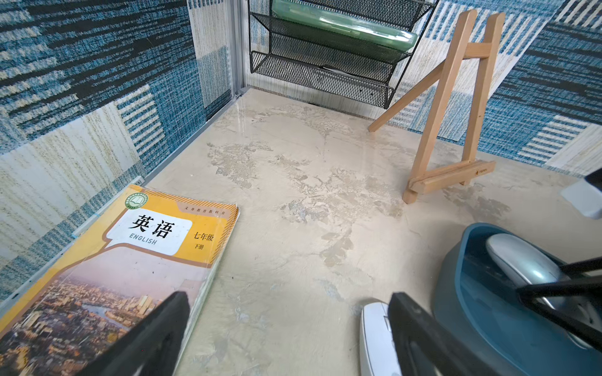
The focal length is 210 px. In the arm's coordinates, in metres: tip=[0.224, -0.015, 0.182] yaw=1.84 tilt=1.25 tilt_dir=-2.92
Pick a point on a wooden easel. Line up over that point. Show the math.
Wooden easel: at (425, 182)
Where the gripper would land: (269, 358)
Gap right in the image ~ 0.228 m
Gap up in the image ~ 0.201 m
Image right, in the arm's axes = (cos(yaw), sin(yaw)) = (cos(1.84), sin(1.84)) = (-0.266, 0.964)
Image up, in the arm's axes = (-sin(yaw), cos(yaw)) = (-0.964, -0.266)
Move = gap right * image right + gap up * image up = 0.228 * (-0.266, 0.964) + 0.201 * (-0.964, -0.266) = (-0.254, 0.166) m
Goal = tip + move = (0.224, -0.015) + (-0.254, 0.166) = (-0.030, 0.151) m
Distance to move = sqrt((-0.254)**2 + 0.166**2) = 0.303 m
Already lined up (within 0.02 m)? 0.303 >= 0.02, so no
